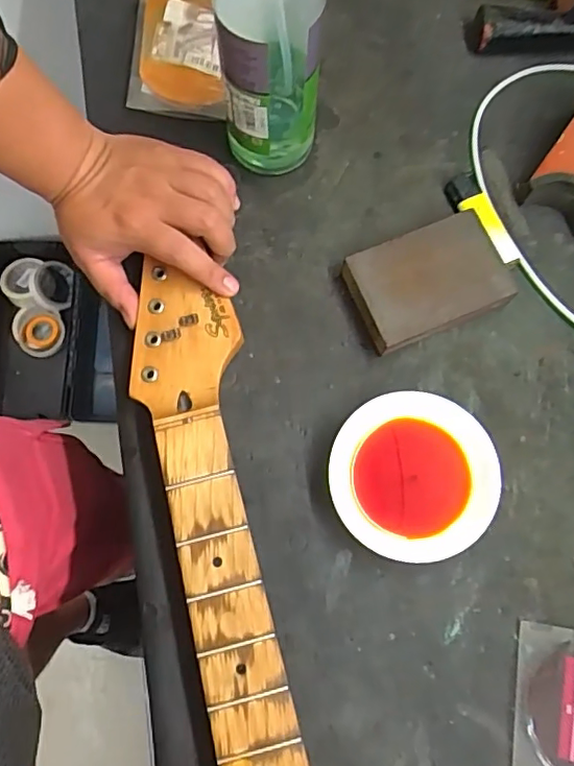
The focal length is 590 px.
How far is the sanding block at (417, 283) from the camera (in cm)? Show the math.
Edge pixels: (356, 308), (495, 248)
Physical size ~ 10.5 cm
Size in pixels = sqrt((495 - 356)**2 + (308 - 248)**2) = 151 px
Distance from the camera = focal length * physical size / size in pixels = 590 * 10.5 / 151 = 41.0 cm
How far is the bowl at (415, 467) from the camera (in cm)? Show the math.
Edge pixels: (327, 476), (502, 476)
Physical size ~ 11.3 cm
Size in pixels = 502 - 327 = 175 px
Distance from the camera = focal length * physical size / size in pixels = 590 * 11.3 / 175 = 38.1 cm
